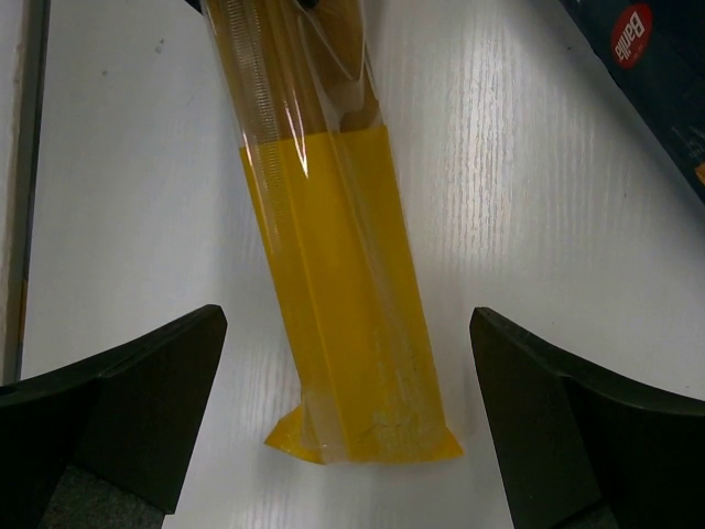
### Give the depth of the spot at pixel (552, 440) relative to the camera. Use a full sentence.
The z-distance from the camera to the spot at pixel (552, 440) is 8.7 cm.

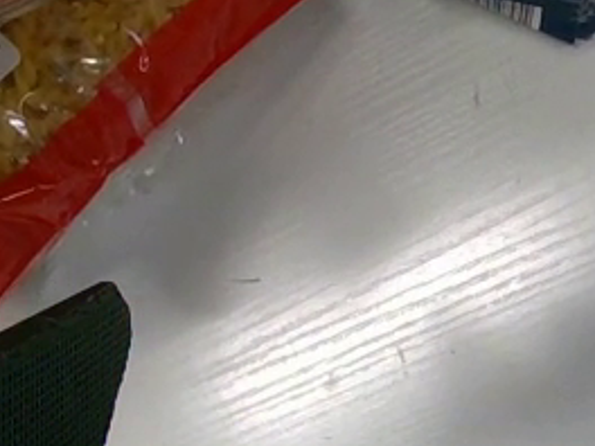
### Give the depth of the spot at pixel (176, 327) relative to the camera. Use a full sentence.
The z-distance from the camera to the spot at pixel (176, 327) is 36.7 cm.

